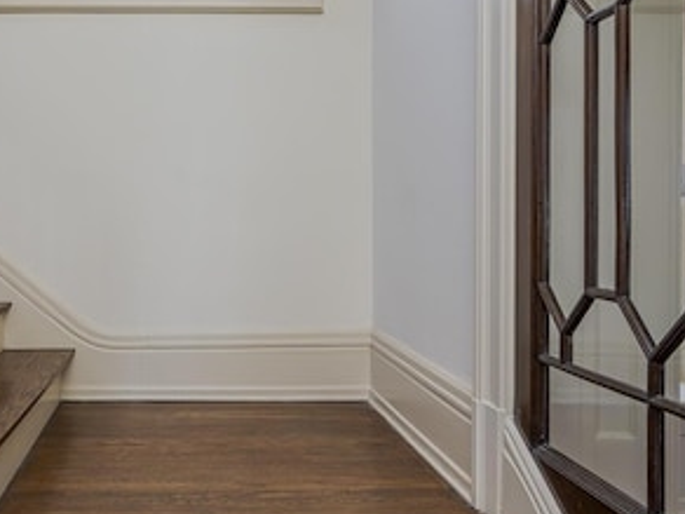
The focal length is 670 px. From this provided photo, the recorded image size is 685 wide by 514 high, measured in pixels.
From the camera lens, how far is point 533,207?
1.45 meters

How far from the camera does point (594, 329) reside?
4.30 ft

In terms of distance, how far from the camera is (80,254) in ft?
7.61

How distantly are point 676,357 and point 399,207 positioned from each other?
1.17 m

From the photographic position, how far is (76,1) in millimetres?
2251

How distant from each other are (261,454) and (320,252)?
0.87 meters

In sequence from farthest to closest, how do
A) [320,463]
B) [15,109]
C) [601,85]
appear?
[15,109]
[320,463]
[601,85]

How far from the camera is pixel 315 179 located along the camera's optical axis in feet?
8.26

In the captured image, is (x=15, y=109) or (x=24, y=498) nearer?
(x=24, y=498)

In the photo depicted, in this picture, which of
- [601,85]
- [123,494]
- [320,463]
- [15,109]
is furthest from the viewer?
[15,109]

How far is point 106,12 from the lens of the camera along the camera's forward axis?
2.29 m

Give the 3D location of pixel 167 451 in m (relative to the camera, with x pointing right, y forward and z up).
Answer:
(-0.49, 1.84, -0.54)

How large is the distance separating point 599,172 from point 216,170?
1461 mm

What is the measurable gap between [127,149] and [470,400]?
145 centimetres

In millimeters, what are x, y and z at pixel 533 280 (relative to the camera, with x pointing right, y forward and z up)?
(354, 1448, -41)

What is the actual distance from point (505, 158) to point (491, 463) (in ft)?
2.14

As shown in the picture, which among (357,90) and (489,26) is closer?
(489,26)

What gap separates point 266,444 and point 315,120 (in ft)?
3.85

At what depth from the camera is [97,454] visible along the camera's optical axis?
1.78 meters

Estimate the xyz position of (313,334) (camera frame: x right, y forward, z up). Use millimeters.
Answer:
(-127, 2515, -278)

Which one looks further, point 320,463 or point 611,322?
point 320,463

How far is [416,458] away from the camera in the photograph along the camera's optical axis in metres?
1.94

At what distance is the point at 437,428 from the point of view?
6.05 ft
